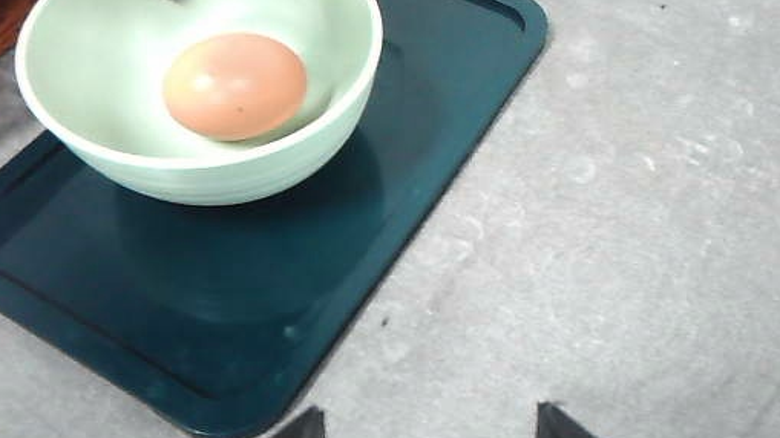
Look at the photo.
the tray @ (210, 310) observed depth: 268 mm.
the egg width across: 58 mm.
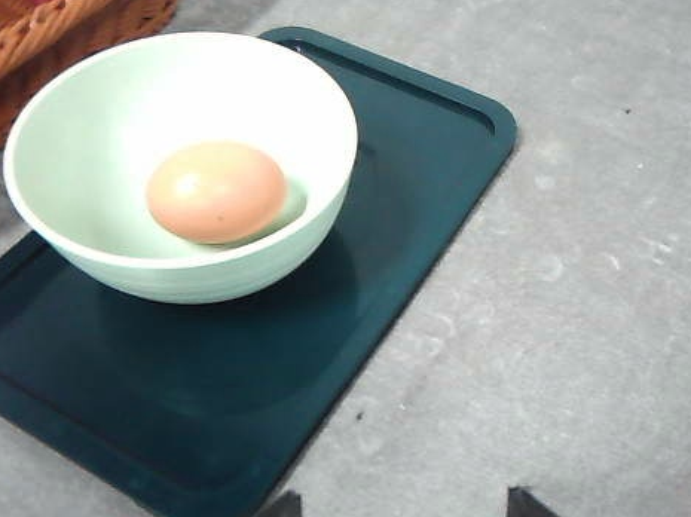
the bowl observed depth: 289 mm.
